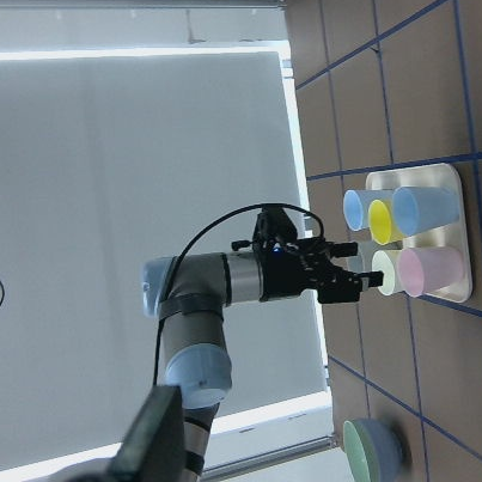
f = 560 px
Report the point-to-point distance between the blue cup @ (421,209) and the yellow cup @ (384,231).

13.9 cm

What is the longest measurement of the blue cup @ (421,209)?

10.0 cm

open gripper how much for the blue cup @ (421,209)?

6.6 cm

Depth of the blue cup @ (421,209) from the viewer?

82.0 cm

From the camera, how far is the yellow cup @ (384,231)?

94.8 cm

